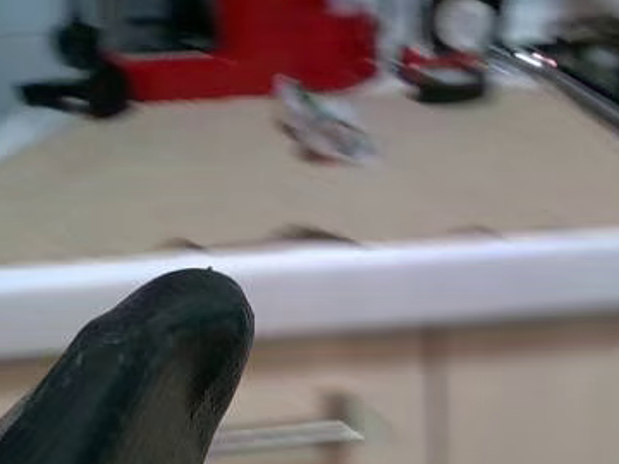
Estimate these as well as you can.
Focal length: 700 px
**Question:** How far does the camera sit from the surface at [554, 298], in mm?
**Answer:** 333 mm

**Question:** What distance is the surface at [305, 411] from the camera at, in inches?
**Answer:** 14.9 in

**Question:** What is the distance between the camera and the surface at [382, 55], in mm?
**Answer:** 717 mm

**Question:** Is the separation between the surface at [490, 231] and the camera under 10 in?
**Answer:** no

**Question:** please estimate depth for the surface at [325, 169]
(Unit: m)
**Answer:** 0.443 m

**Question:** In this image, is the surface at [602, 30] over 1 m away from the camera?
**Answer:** no

